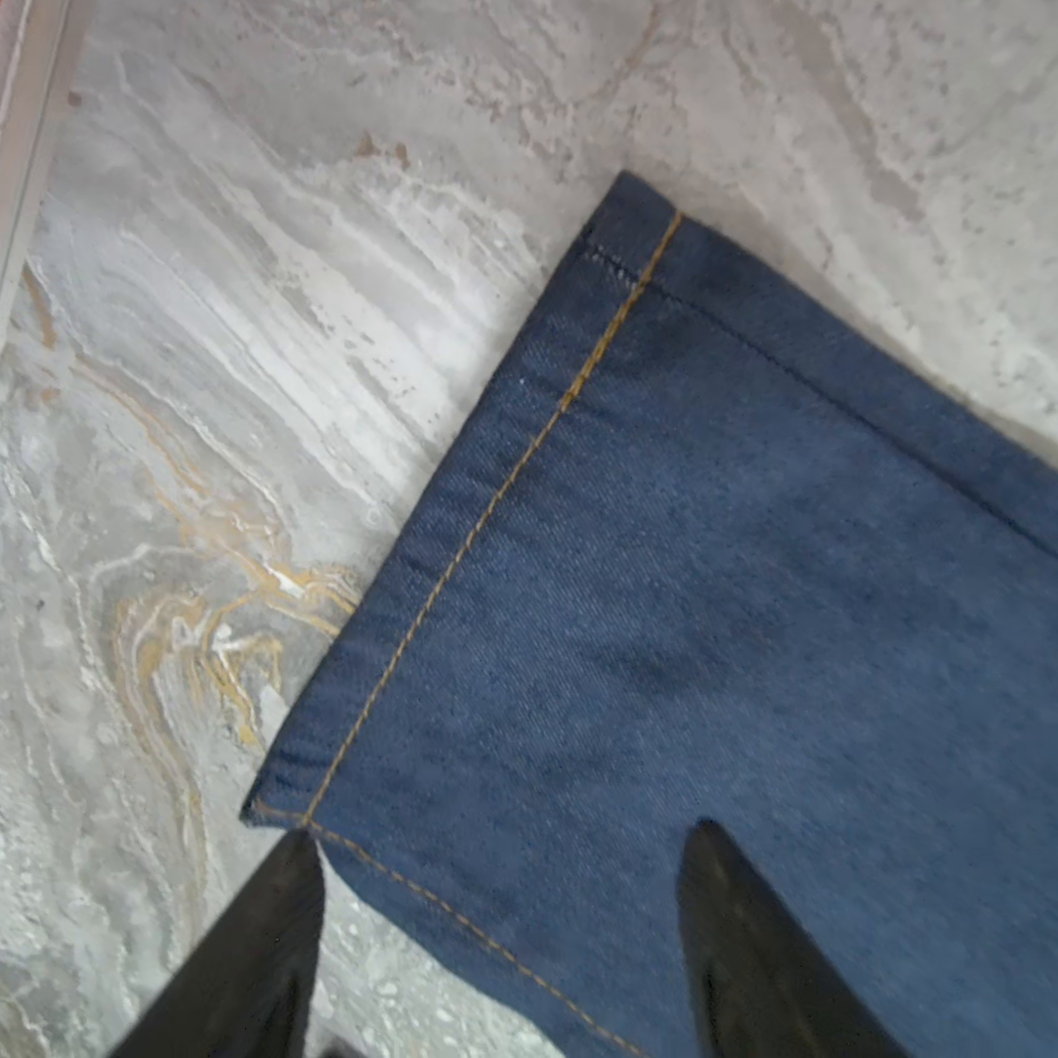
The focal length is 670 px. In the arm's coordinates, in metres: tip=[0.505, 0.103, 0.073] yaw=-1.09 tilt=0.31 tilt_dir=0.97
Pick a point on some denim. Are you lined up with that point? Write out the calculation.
Denim: at (739, 593)
Spot straight below the gripper: (539, 666)
Offset right in the picture ~ 0.041 m
Offset up in the picture ~ 0.019 m
Picture right, in the arm's axes = (cos(yaw), sin(yaw)) = (cos(-1.09), sin(-1.09)) = (0.462, -0.887)
Picture up, in the arm's axes = (-sin(yaw), cos(yaw)) = (0.887, 0.462)
Move = offset right * picture right + offset up * picture up = 0.041 * (0.462, -0.887) + 0.019 * (0.887, 0.462) = (0.036, -0.028) m
Target = tip + move = (0.505, 0.103) + (0.036, -0.028) = (0.541, 0.075) m
Length of the move = sqrt(0.036**2 + (-0.028)**2) = 0.046 m
Lined up (within 0.02 m)? 0.046 >= 0.02, so no
